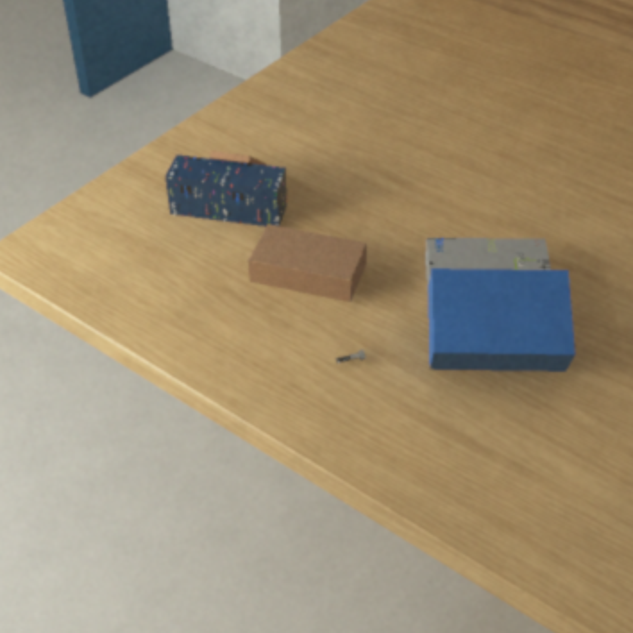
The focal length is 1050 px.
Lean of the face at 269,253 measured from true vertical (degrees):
89 degrees
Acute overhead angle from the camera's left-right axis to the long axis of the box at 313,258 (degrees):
17 degrees
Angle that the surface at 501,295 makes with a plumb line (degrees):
67 degrees
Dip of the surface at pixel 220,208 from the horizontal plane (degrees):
90 degrees
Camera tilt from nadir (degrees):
46 degrees
